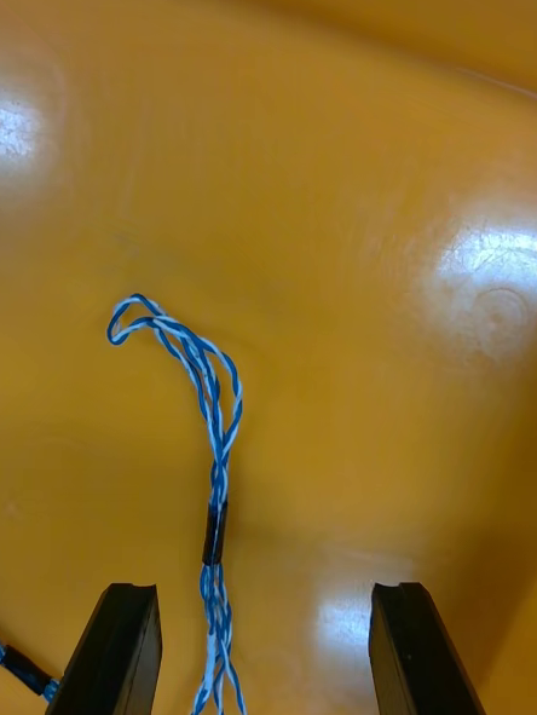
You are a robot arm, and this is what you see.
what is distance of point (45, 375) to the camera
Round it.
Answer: I'd estimate 5 inches.
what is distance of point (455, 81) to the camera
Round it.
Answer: I'd estimate 5 inches.
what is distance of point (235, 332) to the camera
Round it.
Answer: I'd estimate 5 inches.
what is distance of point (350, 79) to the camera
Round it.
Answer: I'd estimate 5 inches.
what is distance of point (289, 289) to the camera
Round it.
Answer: I'd estimate 5 inches.
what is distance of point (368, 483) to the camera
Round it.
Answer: I'd estimate 6 inches.
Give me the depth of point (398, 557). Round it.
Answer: The camera is 6 inches from point (398, 557).
